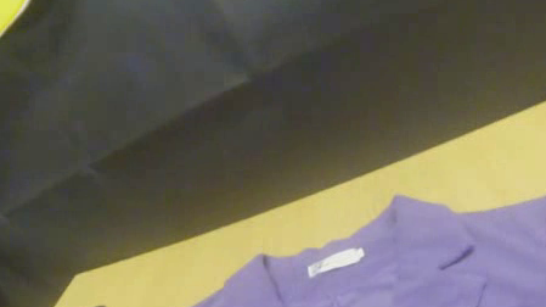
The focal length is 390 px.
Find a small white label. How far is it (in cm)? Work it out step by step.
Pixel: (335, 262)
Opposite edges: (306, 271), (364, 251)
Size in the image = sqrt((364 - 306)^2 + (271 - 251)^2) = 61 px
Actual size ≈ 5.6 cm
Depth = focal length * actual size / size in the image = 390 * 5.6 / 61 = 35.8 cm
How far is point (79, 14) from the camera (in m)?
0.430
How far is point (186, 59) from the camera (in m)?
0.432
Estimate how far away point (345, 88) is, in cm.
41.0
